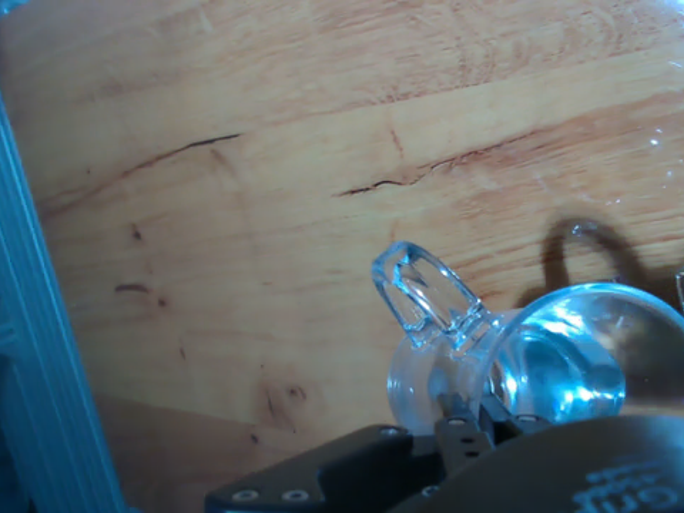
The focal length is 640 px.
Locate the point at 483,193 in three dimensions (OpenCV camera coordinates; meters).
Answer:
(0.090, -0.040, 0.405)

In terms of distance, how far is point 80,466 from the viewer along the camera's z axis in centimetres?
91.3

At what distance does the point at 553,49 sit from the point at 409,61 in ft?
0.308

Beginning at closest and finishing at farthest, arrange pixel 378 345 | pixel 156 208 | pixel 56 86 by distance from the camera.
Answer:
pixel 378 345 → pixel 156 208 → pixel 56 86

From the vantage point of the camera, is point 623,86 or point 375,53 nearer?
point 623,86

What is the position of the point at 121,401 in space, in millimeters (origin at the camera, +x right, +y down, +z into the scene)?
(-264, 174, 784)

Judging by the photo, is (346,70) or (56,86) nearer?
(346,70)

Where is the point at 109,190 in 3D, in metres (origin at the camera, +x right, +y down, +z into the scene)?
(-0.237, -0.068, 0.667)

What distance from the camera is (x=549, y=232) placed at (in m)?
0.386

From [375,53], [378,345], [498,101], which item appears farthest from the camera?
[378,345]

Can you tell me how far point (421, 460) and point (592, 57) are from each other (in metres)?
0.285

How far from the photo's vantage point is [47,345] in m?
0.864

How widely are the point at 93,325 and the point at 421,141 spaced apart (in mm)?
517

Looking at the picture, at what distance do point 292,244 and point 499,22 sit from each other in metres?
0.239

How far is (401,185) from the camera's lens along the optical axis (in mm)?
442

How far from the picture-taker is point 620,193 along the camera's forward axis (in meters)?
0.353

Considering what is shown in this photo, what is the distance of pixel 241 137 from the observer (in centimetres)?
52.6

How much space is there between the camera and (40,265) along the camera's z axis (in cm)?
80.9

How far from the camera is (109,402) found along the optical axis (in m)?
0.806

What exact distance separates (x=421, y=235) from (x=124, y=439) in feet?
1.791

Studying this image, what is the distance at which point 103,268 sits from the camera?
72.1 centimetres

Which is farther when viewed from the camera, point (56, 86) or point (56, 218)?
point (56, 218)

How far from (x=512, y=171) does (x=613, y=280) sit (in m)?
0.087
